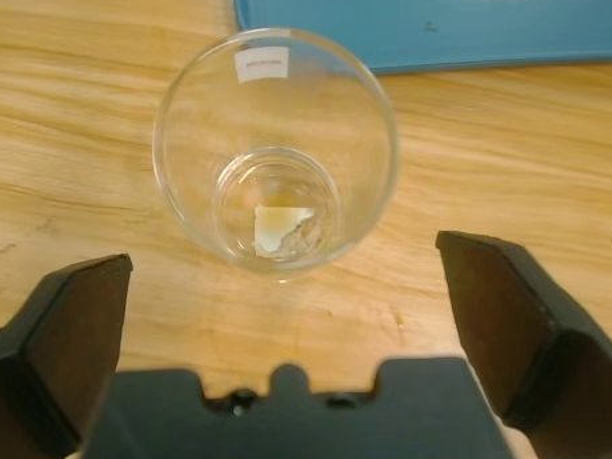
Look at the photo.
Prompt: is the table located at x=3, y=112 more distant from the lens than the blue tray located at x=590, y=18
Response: no

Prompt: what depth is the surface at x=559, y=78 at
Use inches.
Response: 8.9 in

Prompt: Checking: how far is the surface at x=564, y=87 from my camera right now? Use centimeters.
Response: 22.6 cm

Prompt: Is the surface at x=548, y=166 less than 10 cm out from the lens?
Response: no

